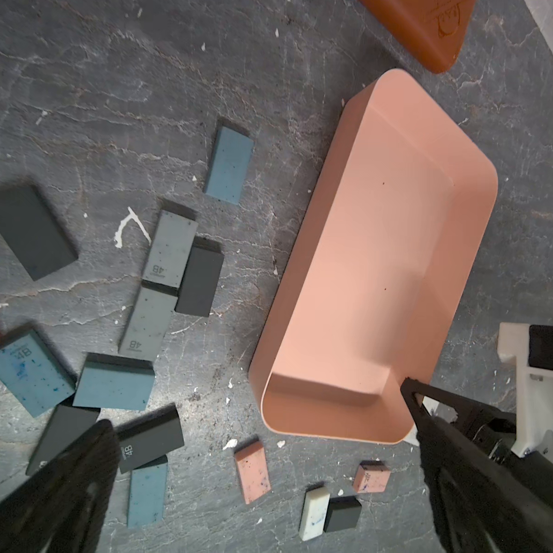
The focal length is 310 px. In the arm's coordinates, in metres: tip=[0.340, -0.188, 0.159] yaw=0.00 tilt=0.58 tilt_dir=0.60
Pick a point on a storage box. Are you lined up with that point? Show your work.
Storage box: pixel (378, 267)
Going straight down, the gripper lands at: (176, 316)
Gap right in the image ≈ 0.192 m
Gap up in the image ≈ 0.017 m
Image right, in the arm's axes = (cos(yaw), sin(yaw)) = (cos(0.00), sin(0.00)) = (1.000, 0.000)
Image up, in the arm's axes = (-sin(yaw), cos(yaw)) = (0.000, 1.000)
Move = gap right × image right + gap up × image up = 0.192 × (1.000, 0.000) + 0.017 × (0.000, 1.000) = (0.192, 0.017) m
New position = tip + move = (0.340, -0.188) + (0.192, 0.017) = (0.532, -0.171) m
Distance to move = √(0.192² + 0.017²) = 0.193 m
Lined up (within 0.02 m)? 0.193 ≥ 0.02, so no
